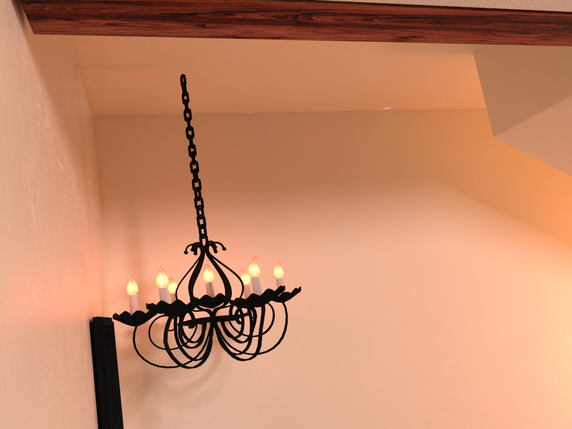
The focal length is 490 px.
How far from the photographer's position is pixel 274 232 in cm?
220

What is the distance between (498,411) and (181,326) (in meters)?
1.66

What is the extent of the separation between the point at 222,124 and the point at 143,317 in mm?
1053

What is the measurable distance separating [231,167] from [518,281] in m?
1.52

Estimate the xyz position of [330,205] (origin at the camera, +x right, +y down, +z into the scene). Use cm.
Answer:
(21, -13, 230)

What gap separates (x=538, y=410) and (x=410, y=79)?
65.9 inches

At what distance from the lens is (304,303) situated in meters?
2.17

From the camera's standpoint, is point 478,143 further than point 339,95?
Yes

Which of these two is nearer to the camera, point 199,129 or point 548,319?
point 199,129

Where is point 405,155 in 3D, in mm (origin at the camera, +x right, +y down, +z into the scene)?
(596, -394, 2460)

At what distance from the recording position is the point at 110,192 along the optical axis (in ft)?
6.76

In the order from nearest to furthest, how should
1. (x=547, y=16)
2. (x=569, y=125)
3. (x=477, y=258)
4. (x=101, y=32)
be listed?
(x=101, y=32) → (x=547, y=16) → (x=569, y=125) → (x=477, y=258)

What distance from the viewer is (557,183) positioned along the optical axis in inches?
105

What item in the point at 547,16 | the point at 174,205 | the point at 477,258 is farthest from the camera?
the point at 477,258

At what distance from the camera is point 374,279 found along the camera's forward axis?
2.28 metres

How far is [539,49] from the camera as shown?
169 centimetres

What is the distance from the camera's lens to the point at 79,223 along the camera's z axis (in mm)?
1343

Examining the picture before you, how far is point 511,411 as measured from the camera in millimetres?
2337

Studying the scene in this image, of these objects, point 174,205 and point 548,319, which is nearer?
point 174,205

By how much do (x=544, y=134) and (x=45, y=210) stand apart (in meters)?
1.68

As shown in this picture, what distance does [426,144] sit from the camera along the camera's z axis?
2.51 metres

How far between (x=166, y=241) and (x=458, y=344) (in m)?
1.42

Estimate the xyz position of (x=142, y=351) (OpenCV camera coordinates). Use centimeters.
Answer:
(-57, 47, 197)
